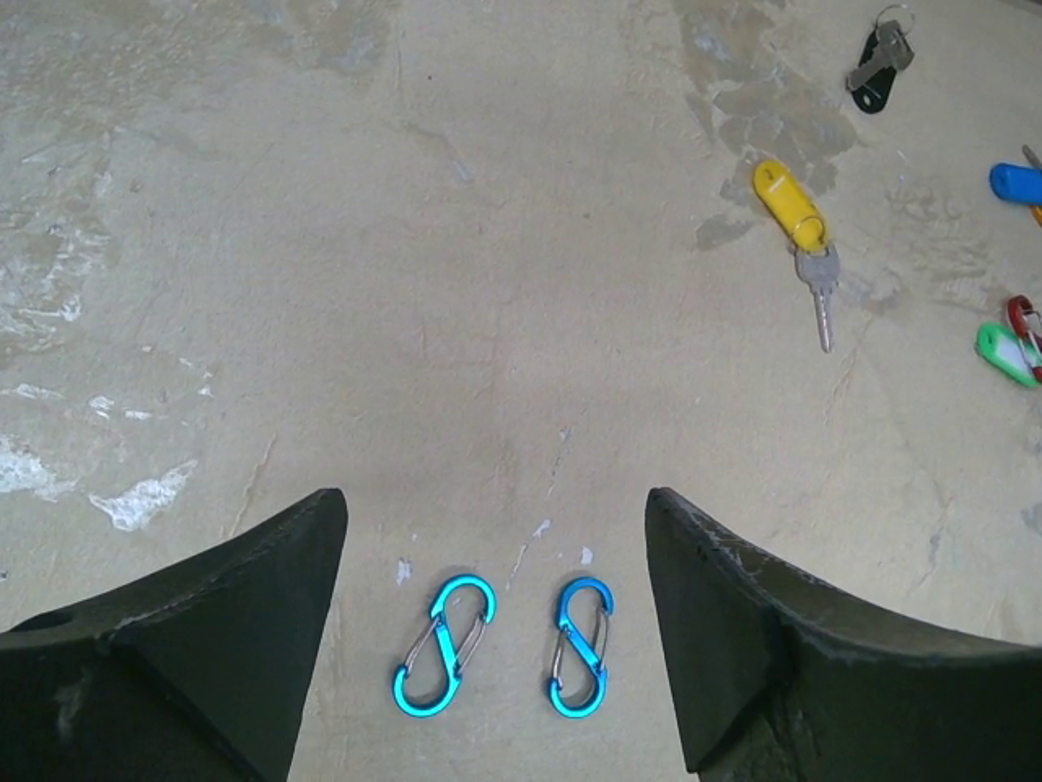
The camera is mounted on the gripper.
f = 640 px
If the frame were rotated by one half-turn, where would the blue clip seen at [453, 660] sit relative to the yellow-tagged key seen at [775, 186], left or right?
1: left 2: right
2
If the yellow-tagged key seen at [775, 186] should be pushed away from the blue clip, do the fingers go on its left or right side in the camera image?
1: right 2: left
2
